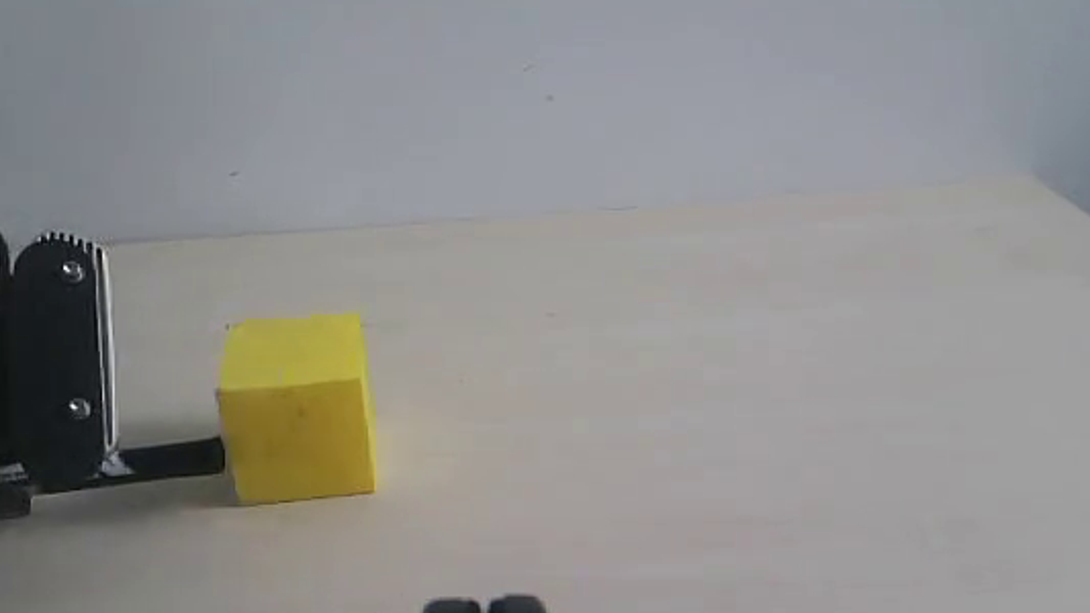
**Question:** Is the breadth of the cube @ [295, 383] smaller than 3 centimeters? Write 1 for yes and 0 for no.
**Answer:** 0

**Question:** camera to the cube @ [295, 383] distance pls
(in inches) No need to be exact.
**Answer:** approx. 16 inches

